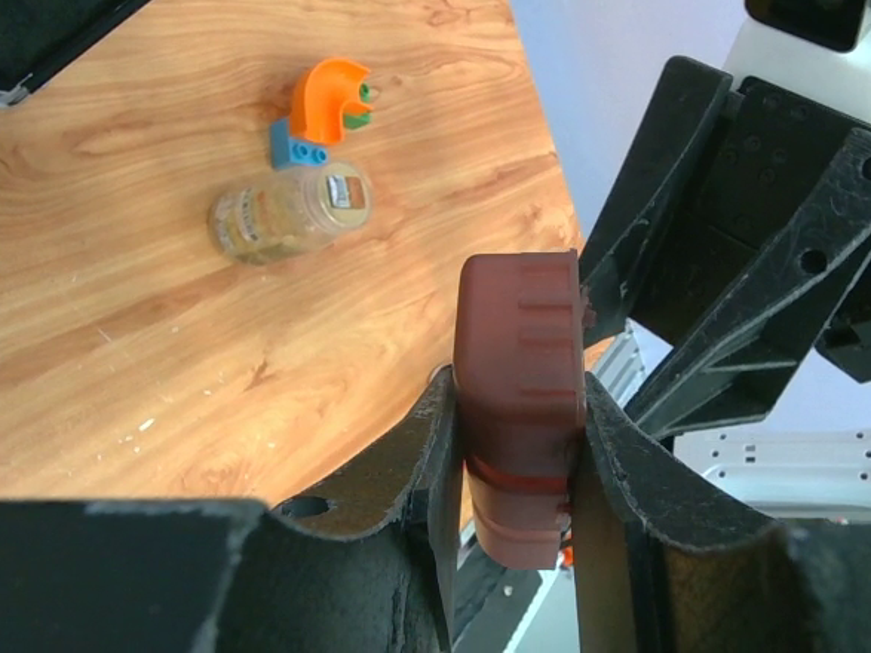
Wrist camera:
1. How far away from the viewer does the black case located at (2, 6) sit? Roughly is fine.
260 mm
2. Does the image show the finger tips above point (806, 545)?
yes
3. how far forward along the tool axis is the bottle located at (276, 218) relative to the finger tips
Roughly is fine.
183 mm
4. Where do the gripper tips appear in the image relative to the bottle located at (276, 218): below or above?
below
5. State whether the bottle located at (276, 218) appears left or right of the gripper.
left
